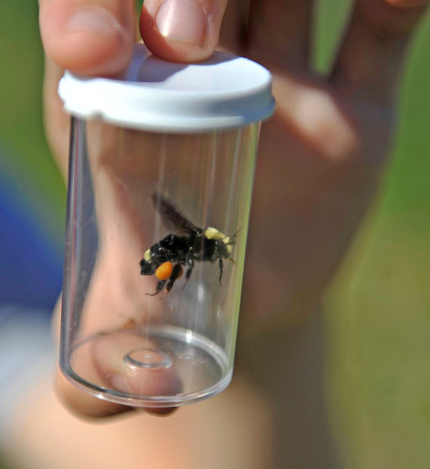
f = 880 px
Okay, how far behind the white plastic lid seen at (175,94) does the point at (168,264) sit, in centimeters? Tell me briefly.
I'd say 3.4 cm.

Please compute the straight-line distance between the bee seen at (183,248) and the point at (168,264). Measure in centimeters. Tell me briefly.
Best guess: 0.4 cm.

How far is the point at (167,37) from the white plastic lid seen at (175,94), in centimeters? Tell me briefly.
Best guess: 1.9 cm.

